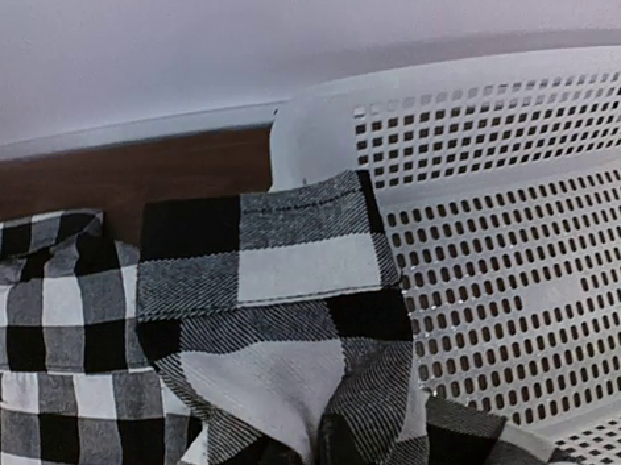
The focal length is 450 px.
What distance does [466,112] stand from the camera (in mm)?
268

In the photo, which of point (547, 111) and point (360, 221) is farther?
point (547, 111)

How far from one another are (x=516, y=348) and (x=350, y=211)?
0.227m

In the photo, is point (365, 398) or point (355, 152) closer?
point (365, 398)

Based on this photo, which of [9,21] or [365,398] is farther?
[9,21]

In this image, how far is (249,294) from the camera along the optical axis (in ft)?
0.346

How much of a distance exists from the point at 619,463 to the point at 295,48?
36.1cm

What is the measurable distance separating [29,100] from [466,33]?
400mm

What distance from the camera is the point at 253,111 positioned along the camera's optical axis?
1.270 ft

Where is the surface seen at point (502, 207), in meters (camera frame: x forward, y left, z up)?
(0.313, -0.144, 0.017)

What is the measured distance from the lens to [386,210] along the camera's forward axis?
0.322 m

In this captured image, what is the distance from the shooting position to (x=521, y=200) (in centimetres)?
31.4

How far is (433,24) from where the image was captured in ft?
1.013

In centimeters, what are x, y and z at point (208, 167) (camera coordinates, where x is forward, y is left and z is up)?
(36.0, 8.4, 5.3)

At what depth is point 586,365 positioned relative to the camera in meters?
0.265

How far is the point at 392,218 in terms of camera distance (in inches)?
12.68

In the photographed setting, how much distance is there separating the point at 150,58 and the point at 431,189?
24.6cm

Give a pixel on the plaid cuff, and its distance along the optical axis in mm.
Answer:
(269,265), 109 mm
